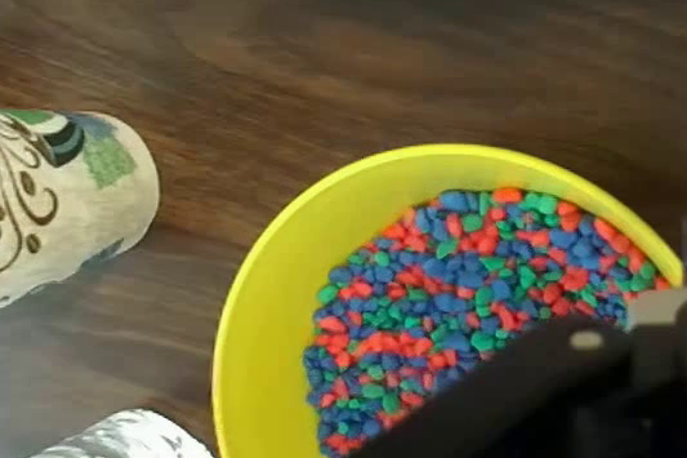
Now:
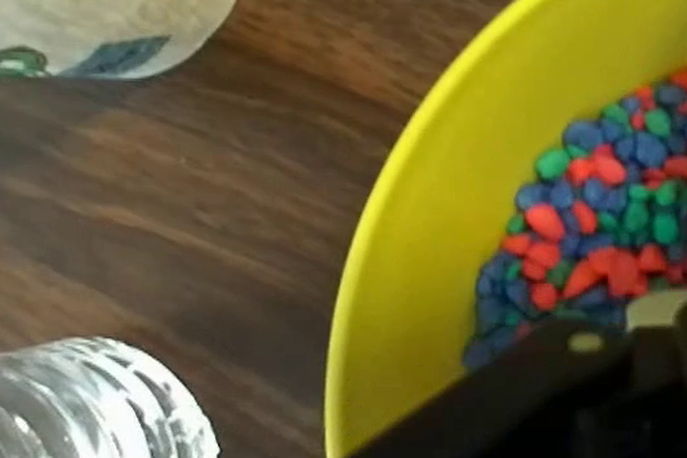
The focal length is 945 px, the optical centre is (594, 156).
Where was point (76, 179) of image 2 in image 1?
[99, 318]
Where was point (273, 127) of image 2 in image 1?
[198, 270]
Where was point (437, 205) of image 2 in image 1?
[256, 337]
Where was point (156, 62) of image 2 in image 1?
[122, 248]
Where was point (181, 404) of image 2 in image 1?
[182, 439]
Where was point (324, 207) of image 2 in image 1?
hidden
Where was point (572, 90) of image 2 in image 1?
[319, 258]
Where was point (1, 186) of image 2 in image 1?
[59, 327]
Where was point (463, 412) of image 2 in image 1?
on the gripper
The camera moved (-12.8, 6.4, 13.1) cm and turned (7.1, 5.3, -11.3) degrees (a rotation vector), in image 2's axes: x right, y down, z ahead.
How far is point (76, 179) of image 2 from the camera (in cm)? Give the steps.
Same point in image 1: (99, 318)
Lens distortion: small
Corrected for the turn = (99, 318) rotated by (-7.1, -5.3, 11.3) degrees = (-68, 335)
Shift in y = 335 - 179 = 156 px
Pixels from centre = 335 - 156 = 179 px
Depth = (focal length · move down - pixels from centre · move ahead) / shift = (945 · 6.4 - 179 · 13.1) / 156 = (6048 - 2344.9) / 156 = 3703.1 / 156 = 23.7 cm
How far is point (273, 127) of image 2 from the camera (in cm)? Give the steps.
Same point in image 1: (198, 270)
Lens distortion: small
Corrected for the turn = (198, 270) rotated by (-7.1, -5.3, 11.3) degrees = (55, 304)
Shift in x = 55 - 273 = -218 px
Pixels from centre = 55 - 594 = -539 px
Depth = (focal length · move right - pixels from centre · move ahead) / shift = (945 · (-12.8) - (-539) · 13.1) / (-218) = (-12096 - (-7060.9)) / (-218) = -5035.1 / (-218) = 23.1 cm
